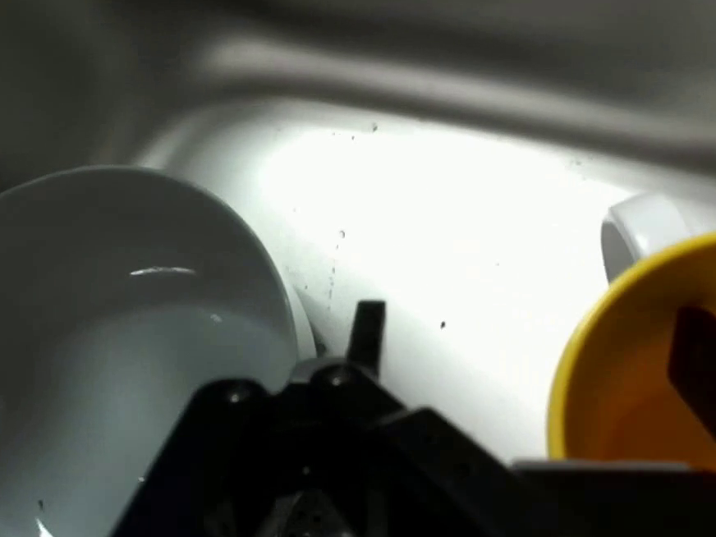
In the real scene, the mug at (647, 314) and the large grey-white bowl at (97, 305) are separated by 25.2 cm, point to point.
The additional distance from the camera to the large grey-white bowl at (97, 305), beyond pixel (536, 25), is 4.1 cm.
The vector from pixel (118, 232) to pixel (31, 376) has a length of 7.9 cm.
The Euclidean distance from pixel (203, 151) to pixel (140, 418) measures 13.7 cm.
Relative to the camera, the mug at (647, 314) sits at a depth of 14.7 cm.
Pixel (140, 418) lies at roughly 28.2 cm from the camera.
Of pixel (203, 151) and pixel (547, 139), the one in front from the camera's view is pixel (547, 139).
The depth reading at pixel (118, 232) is 28.4 cm.
